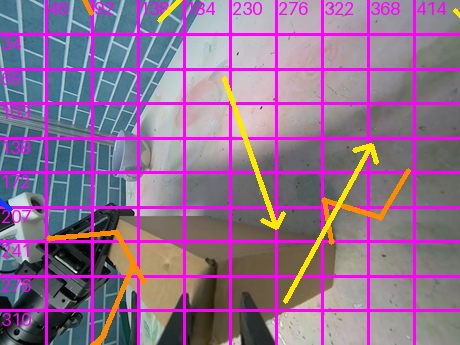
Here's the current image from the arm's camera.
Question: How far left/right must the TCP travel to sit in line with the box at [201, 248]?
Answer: 6 mm to the left

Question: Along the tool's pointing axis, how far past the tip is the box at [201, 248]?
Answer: 30 mm

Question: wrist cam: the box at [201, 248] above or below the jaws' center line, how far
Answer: 4 mm up

